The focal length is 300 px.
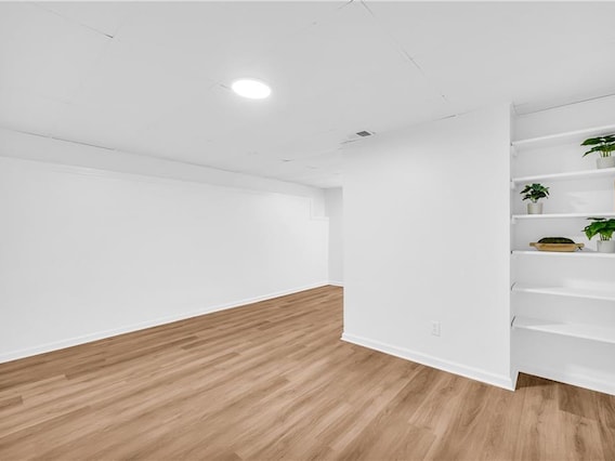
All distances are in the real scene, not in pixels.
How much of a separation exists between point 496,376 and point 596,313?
963 millimetres

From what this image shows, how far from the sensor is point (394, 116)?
9.25 feet

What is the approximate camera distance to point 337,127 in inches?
123

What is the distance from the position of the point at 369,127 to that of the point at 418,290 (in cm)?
177

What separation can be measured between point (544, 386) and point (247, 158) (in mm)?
4287

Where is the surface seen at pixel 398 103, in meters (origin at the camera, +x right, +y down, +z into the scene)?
(0.79, -1.09, 2.54)

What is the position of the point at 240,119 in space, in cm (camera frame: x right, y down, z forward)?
(-66, -111, 298)

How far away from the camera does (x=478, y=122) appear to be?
266cm

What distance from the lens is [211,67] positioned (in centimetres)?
201

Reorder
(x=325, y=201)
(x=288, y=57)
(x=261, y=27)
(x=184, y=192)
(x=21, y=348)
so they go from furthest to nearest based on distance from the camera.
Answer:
1. (x=325, y=201)
2. (x=184, y=192)
3. (x=21, y=348)
4. (x=288, y=57)
5. (x=261, y=27)

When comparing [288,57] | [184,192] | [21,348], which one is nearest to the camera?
[288,57]

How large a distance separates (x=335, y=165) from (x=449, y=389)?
3476 millimetres

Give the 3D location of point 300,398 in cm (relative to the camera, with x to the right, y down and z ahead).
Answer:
(-5, 136, 241)

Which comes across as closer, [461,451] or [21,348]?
[461,451]

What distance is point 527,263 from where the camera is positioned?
275cm

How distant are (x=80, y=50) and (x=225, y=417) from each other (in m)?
2.60

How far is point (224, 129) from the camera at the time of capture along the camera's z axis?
10.6ft

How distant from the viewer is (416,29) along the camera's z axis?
5.28 ft

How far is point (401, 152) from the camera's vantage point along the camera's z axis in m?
3.17

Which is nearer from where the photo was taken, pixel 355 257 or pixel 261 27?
pixel 261 27

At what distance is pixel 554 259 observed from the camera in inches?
103

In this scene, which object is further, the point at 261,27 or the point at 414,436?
the point at 414,436

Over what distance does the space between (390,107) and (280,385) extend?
2.64 m
